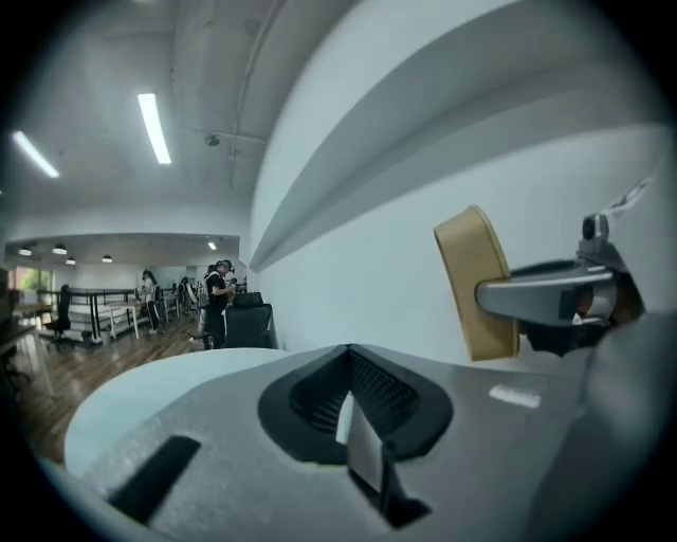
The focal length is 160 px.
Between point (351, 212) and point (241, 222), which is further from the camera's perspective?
point (241, 222)

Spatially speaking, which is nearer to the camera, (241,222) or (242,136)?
(242,136)

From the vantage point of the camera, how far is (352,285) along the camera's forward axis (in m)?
0.50

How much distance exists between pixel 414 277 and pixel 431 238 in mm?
90

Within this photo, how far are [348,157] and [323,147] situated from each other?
0.265ft

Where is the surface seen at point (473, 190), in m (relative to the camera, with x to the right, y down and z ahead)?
(0.231, -0.139, 0.214)

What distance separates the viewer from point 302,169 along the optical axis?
436 millimetres

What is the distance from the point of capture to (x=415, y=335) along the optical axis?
1.056 ft

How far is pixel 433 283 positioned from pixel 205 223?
3773 millimetres

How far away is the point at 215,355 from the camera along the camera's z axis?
69.1 cm

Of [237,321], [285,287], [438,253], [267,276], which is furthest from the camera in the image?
[267,276]

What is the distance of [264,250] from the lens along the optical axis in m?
1.53

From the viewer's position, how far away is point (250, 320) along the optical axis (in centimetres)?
152.4

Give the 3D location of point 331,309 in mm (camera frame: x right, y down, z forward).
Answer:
(-37, 157, 615)

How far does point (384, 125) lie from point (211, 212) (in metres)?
3.68

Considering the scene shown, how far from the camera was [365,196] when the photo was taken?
0.44 m

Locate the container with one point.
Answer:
(477, 281)

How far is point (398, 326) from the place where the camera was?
1.184 feet
